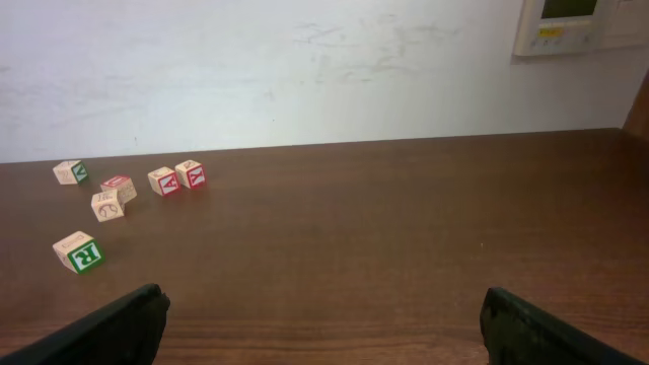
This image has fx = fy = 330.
The lateral move that lines the hand up with the block @ 77,249 is 26.2 cm to the left.
The block @ 77,249 sits 34.7 cm from the camera.
